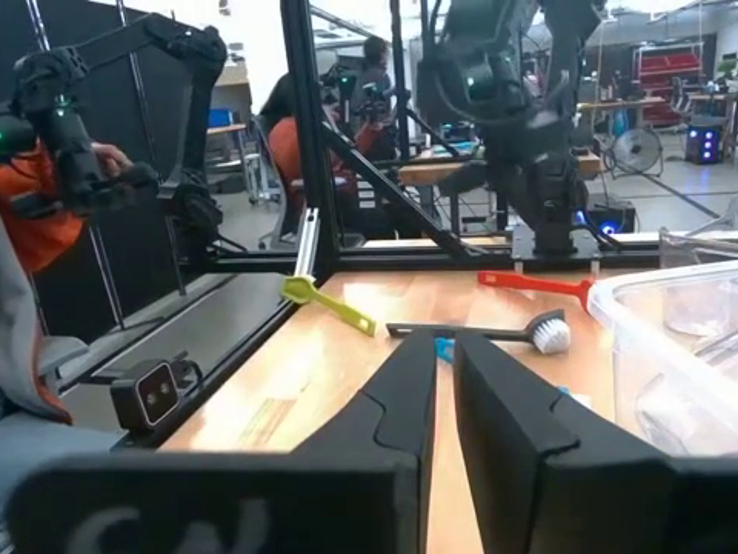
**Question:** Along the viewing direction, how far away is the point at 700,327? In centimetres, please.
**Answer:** 26.3 centimetres

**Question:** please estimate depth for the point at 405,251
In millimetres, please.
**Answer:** 892 millimetres

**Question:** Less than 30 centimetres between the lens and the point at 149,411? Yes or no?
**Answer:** No

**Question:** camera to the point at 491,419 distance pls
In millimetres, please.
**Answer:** 80 millimetres

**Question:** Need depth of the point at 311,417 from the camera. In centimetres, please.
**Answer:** 44.9 centimetres

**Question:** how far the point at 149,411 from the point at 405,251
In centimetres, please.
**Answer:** 54.1 centimetres

